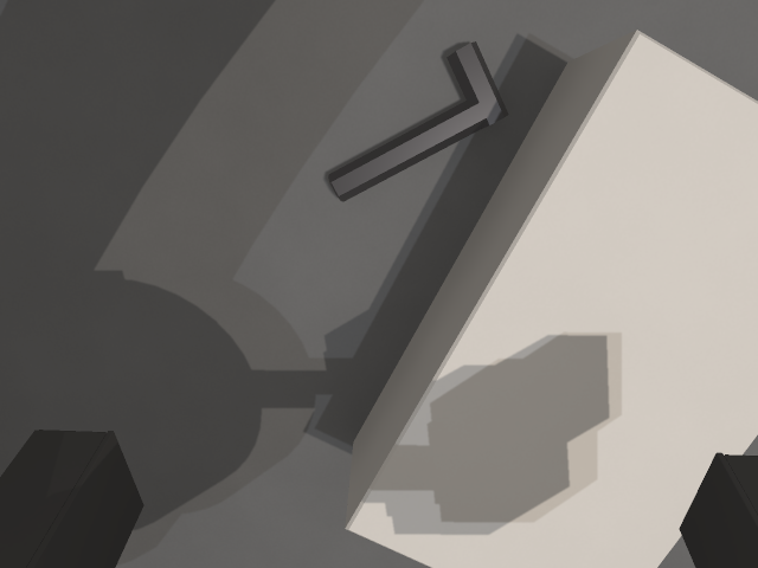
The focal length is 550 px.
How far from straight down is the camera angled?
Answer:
14°
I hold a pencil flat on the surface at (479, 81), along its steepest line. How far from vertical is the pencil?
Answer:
89°
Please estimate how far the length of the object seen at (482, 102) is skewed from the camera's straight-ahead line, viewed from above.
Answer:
61°
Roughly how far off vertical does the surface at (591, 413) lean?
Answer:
90°
